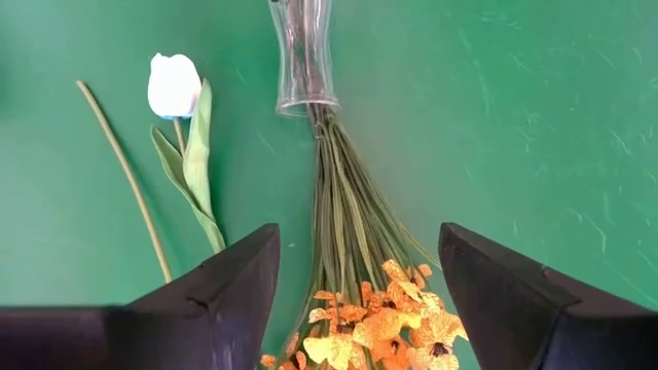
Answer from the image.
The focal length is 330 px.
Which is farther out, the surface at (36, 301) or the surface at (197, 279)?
The surface at (36, 301), it's more distant.
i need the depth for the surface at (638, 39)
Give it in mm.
281 mm.
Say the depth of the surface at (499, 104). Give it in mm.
It's 271 mm away.
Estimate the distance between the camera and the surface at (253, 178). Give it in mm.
Looks like 260 mm.
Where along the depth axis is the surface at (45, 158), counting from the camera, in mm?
Depth: 259 mm.
